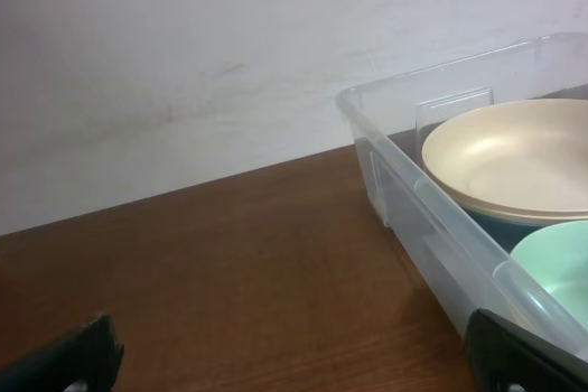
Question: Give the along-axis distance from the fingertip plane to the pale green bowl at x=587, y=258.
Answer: 13.8 centimetres in the pointing direction.

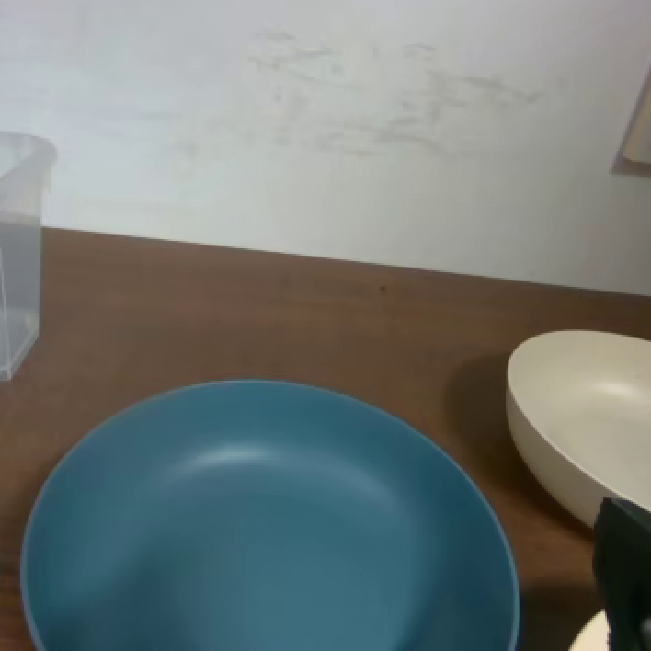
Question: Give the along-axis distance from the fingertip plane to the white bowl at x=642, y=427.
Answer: 28.3 centimetres in the pointing direction.

